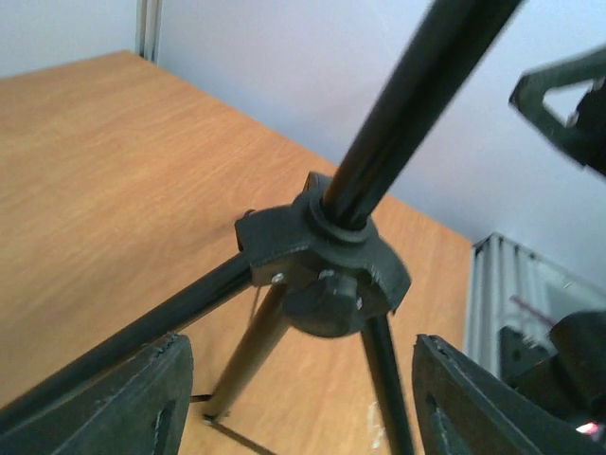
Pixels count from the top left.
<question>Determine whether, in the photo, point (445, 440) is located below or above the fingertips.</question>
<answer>Below</answer>
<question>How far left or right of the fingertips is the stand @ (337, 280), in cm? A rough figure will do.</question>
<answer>right by 1</answer>
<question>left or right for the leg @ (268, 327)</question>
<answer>left</answer>
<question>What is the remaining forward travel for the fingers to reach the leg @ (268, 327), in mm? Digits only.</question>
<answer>71</answer>
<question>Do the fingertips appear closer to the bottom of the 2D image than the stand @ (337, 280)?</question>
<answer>Yep</answer>
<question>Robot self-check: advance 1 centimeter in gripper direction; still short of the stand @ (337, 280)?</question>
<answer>Yep</answer>
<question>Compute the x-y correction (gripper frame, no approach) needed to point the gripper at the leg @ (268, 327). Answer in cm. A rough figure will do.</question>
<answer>left by 2; down by 5</answer>
